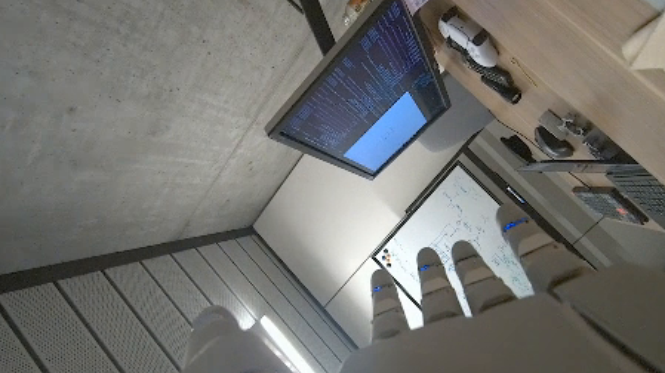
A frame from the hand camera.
1. checking depth order, the spot at pixel (148, 79) or the spot at pixel (351, 234) nearer the camera?
the spot at pixel (148, 79)
2. Which one's further back, the spot at pixel (434, 141) or the spot at pixel (230, 290)?
the spot at pixel (230, 290)
3. From the camera's point of view, is the spot at pixel (347, 321) or the spot at pixel (519, 92) farther away?
the spot at pixel (347, 321)
4. What's the depth of the spot at pixel (649, 136) in this frame?
0.40 meters
5. Next, the distance between the spot at pixel (148, 79) and the spot at pixel (434, 141).
1.29 meters
